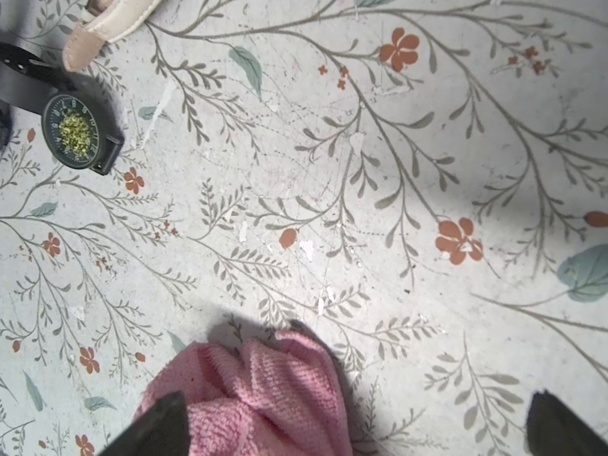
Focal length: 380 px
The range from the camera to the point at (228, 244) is 8.2in.
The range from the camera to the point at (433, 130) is 5.7in.
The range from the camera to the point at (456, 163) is 5.6in.
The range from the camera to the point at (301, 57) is 6.6in.
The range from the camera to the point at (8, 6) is 10.3in.
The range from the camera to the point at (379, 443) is 7.2in.
